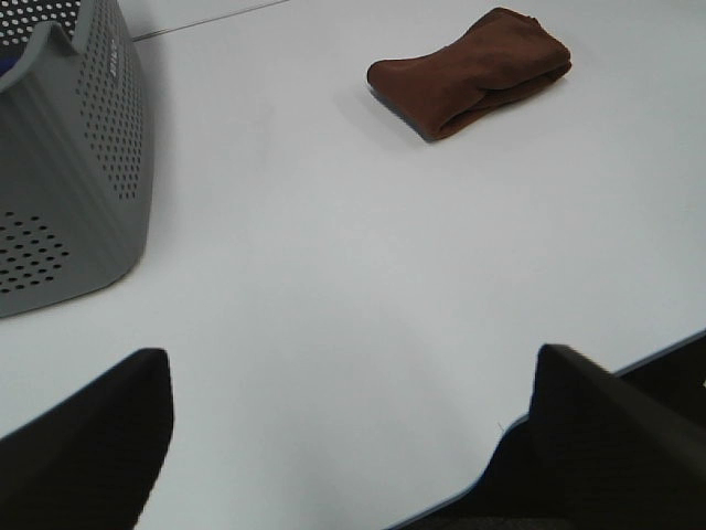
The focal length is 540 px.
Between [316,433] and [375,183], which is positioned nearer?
[316,433]

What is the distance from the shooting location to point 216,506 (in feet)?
1.099

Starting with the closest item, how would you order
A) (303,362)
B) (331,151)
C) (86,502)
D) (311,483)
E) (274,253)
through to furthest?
1. (86,502)
2. (311,483)
3. (303,362)
4. (274,253)
5. (331,151)

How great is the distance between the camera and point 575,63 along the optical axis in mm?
578

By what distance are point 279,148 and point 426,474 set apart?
0.321 metres

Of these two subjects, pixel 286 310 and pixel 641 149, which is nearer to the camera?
pixel 286 310

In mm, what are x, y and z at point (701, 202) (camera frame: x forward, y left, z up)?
(457, -291, 32)

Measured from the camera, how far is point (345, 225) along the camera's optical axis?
1.521 feet

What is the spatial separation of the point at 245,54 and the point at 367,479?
1.570 feet

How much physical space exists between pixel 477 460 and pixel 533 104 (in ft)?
1.162

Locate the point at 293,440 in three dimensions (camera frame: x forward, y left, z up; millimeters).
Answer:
(356, 37, -129)

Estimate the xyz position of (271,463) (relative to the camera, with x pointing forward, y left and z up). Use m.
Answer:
(0.348, 0.050, -0.141)

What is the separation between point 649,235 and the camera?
0.439 meters

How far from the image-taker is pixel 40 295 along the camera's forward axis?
1.353 feet

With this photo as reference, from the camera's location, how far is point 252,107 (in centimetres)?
56.8

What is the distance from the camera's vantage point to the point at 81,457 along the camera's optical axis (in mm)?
83

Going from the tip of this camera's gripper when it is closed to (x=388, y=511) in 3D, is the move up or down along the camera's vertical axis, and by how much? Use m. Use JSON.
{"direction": "down", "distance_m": 0.130}

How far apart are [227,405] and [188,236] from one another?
0.159 metres

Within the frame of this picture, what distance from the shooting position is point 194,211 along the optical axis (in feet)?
1.588

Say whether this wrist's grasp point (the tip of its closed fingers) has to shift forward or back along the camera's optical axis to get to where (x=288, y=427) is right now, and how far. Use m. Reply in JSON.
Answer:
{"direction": "forward", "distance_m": 0.240}

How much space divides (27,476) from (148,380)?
0.117 ft

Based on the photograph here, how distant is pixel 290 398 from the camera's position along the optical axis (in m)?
0.374

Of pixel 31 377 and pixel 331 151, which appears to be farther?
pixel 331 151

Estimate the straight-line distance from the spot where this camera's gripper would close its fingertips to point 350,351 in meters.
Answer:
0.275

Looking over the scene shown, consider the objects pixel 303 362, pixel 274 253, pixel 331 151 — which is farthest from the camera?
pixel 331 151

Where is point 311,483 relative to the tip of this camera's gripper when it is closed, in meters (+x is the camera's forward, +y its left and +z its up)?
(0.219, 0.024, -0.118)

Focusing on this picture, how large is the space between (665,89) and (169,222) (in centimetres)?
49.4
